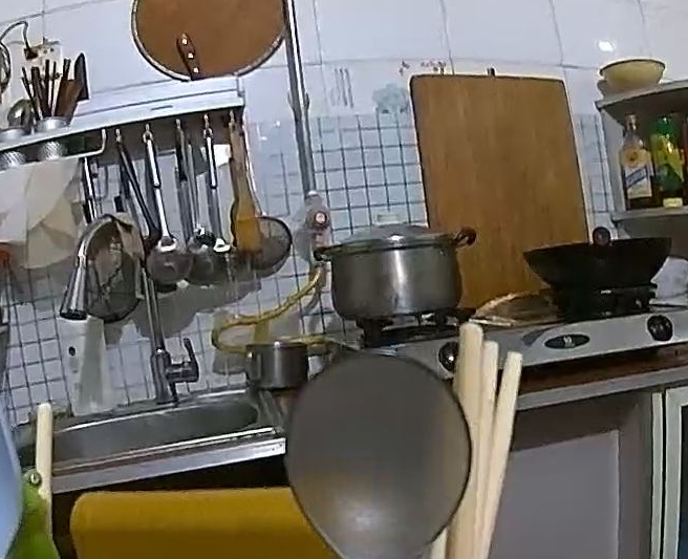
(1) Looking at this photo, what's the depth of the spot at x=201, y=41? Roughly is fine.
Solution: Its depth is about 145 cm.
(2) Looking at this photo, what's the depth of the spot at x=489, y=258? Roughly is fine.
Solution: Its depth is about 155 cm.
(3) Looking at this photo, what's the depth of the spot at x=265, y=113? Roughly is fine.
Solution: Its depth is about 148 cm.
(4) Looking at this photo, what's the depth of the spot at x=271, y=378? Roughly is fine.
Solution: Its depth is about 132 cm.
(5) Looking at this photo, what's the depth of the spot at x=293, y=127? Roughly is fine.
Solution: Its depth is about 149 cm.
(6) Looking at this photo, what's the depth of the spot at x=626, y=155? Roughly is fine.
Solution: Its depth is about 163 cm.
